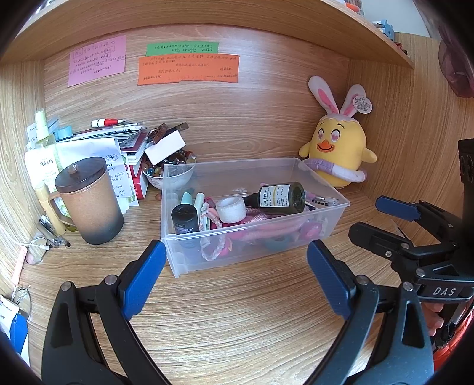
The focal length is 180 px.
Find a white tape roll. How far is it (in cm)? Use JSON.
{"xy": [231, 209], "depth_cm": 23.1}
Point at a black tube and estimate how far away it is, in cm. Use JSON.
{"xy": [185, 219], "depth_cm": 16.5}
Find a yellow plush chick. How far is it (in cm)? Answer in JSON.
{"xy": [336, 154], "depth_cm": 34.5}
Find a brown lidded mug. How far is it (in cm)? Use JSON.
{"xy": [89, 200], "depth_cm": 18.1}
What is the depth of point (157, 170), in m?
0.311
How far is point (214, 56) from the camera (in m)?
0.294
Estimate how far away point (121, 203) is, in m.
0.290
